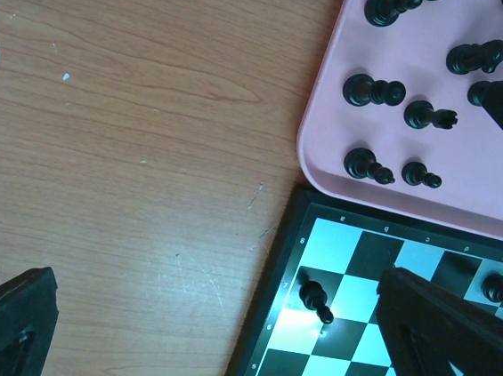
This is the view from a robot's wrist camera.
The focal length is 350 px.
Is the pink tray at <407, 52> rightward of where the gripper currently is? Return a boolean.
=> true
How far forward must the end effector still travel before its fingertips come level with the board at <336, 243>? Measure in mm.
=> The forward offset of the board at <336, 243> from the gripper's fingertips along the gripper's axis is 104 millimetres.
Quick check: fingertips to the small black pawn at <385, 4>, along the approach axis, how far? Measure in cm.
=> Looking down the gripper's axis, the fingertips are behind the small black pawn at <385, 4> by 13.4 centimetres.
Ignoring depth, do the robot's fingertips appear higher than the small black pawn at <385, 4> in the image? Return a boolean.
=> False.
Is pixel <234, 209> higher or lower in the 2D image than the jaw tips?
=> In the 2D image, pixel <234, 209> appears higher than the jaw tips.
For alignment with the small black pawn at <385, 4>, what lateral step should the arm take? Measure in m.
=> Relative to the jaws, the side-to-side position of the small black pawn at <385, 4> is 0.091 metres to the right.
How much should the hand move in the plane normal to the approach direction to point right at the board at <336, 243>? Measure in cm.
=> To center the board at <336, 243> on the tool axis, the gripper moves 7.4 centimetres to the right and 6.4 centimetres down.
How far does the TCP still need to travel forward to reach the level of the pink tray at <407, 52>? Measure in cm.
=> Along the gripper's pointing direction, the pink tray at <407, 52> lies ahead of the fingertips by 14.3 centimetres.
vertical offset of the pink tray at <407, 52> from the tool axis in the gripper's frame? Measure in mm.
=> The up/down move of the end effector in its own frame that lines it up with the pink tray at <407, 52> is 46 millimetres up.
